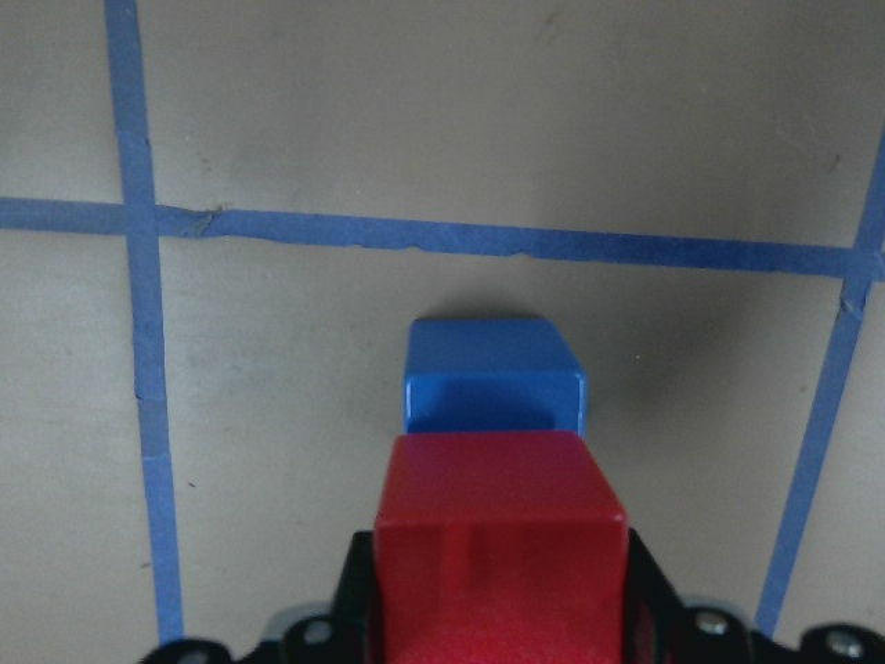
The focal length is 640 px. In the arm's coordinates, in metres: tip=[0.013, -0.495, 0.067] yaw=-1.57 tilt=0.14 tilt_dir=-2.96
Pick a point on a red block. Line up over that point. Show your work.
Red block: at (502, 526)
Where the gripper would land: (492, 563)
Offset right in the picture ≈ 0.000 m
Offset up in the picture ≈ 0.026 m
Picture right, in the arm's axes = (cos(yaw), sin(yaw)) = (cos(-1.57), sin(-1.57)) = (0.001, -1.000)
Picture up, in the arm's axes = (-sin(yaw), cos(yaw)) = (1.000, 0.001)
Move = offset right × picture right + offset up × picture up = 0.000 × (0.001, -1.000) + 0.026 × (1.000, 0.001) = (0.026, 0.000) m
Target = tip + move = (0.013, -0.495) + (0.026, 0.000) = (0.039, -0.495) m
Distance to move = √(0.026² + 0.000²) = 0.026 m
Lined up before moving (within 0.02 m)? 0.026 ≥ 0.02, so no
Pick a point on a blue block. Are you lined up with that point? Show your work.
Blue block: at (505, 374)
Where the gripper would land: (492, 563)
Offset right in the picture ≈ 0.006 m
Offset up in the picture ≈ 0.042 m
Picture right, in the arm's axes = (cos(yaw), sin(yaw)) = (cos(-1.57), sin(-1.57)) = (0.001, -1.000)
Picture up, in the arm's axes = (-sin(yaw), cos(yaw)) = (1.000, 0.001)
Move = offset right × picture right + offset up × picture up = 0.006 × (0.001, -1.000) + 0.042 × (1.000, 0.001) = (0.042, -0.006) m
Target = tip + move = (0.013, -0.495) + (0.042, -0.006) = (0.055, -0.501) m
Distance to move = √(0.042² + (-0.006)²) = 0.042 m
Lined up (within 0.02 m)? 0.042 ≥ 0.02, so no
